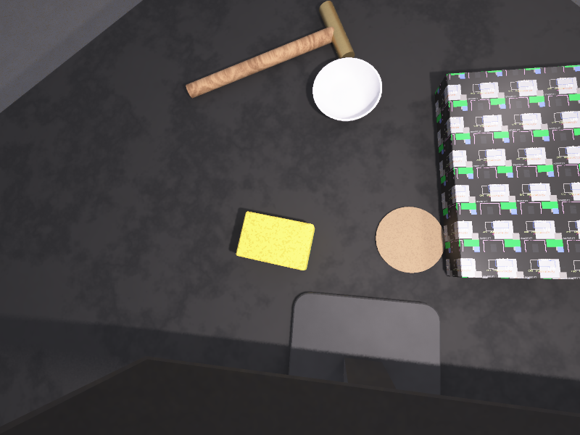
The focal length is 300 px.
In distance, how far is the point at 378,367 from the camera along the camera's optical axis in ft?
1.380

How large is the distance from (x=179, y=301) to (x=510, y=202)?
1.725ft

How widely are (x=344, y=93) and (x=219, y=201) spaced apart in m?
0.288

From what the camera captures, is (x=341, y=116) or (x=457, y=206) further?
(x=341, y=116)

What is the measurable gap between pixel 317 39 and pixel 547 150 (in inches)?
15.54

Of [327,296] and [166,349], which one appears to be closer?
[327,296]

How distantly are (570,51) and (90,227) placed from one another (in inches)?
34.39

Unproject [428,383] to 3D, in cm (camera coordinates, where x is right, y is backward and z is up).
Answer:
(20.0, -43.6, -23.9)

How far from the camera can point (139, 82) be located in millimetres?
594

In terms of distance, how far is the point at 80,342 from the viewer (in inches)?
20.70

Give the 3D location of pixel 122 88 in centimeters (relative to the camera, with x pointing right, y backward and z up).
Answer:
(-33.0, -59.7, 25.5)

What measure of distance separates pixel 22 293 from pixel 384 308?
641 millimetres

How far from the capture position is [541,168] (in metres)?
0.419

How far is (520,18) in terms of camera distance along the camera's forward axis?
51.3cm

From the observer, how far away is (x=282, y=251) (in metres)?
0.463

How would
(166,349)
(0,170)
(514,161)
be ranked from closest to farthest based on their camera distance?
(514,161)
(166,349)
(0,170)

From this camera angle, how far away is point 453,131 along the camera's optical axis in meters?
0.443

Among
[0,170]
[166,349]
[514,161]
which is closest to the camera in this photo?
[514,161]

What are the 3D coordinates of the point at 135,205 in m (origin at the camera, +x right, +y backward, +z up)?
(-0.281, -0.553, 0.022)

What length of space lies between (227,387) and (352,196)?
33.3cm

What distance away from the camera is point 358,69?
1.700 feet

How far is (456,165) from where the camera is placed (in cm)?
43.5

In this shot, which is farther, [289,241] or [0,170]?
[0,170]
